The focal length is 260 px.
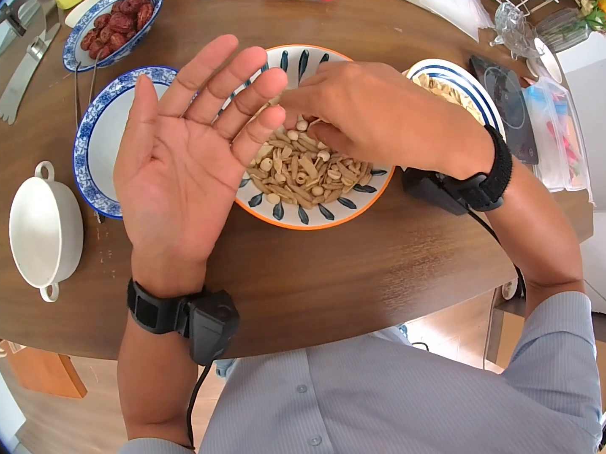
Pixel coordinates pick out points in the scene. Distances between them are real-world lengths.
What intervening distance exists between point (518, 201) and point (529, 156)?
0.37 m

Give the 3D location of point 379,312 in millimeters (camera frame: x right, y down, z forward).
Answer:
(88, 102, 284)

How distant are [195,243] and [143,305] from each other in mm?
65

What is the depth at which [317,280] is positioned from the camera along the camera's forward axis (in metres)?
0.27

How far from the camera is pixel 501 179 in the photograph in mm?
140

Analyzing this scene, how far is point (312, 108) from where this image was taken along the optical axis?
174 mm

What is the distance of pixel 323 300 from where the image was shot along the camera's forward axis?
269 millimetres

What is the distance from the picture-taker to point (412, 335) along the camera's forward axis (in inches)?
46.72

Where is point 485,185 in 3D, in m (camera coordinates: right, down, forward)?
(0.126, -0.029, 0.145)

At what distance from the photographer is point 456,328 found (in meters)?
1.25

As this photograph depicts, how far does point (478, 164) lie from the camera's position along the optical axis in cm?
14.1

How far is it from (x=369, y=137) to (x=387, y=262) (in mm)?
165

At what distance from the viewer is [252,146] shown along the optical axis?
0.17 m

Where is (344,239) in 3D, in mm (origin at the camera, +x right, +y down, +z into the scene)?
(43, 13, 271)

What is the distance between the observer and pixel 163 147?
14.6cm

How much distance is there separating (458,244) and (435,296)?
77 mm
